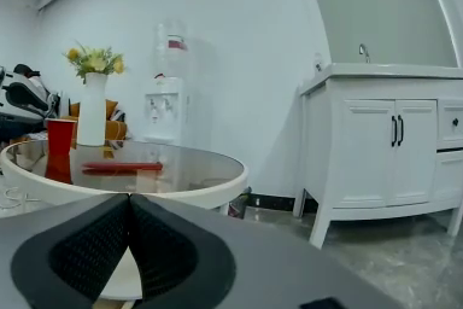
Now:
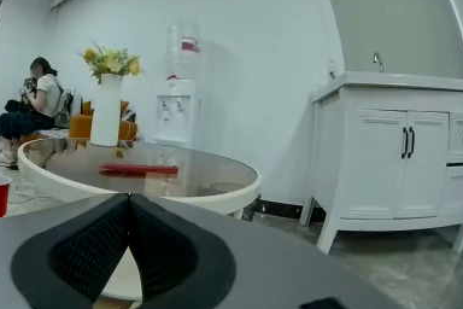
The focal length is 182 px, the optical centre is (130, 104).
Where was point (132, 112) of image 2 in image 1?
[121, 112]
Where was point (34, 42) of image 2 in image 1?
[21, 45]
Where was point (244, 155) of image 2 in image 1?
[234, 150]
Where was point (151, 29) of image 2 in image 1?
[138, 28]
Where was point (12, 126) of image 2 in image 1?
[1, 130]
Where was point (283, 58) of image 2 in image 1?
[270, 53]
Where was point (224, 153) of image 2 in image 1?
[215, 149]
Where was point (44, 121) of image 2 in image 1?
[32, 124]
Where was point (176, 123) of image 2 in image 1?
[165, 121]
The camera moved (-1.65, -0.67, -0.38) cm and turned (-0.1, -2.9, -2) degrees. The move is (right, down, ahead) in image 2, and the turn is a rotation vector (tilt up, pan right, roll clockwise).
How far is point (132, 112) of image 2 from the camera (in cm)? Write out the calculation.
Match in image 1: (121, 112)
Lens distortion: small
With the camera's turn undone = (121, 112) rotated by (0.1, 2.9, 2) degrees = (130, 112)
Parallax in x = 130 − 132 = -2 px, too small to triangulate
Estimated depth ≈ 176.6 cm
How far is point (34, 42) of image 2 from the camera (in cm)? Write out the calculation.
Match in image 1: (21, 45)
Lens distortion: too large to triangulate
Estimated depth ≈ 327.2 cm
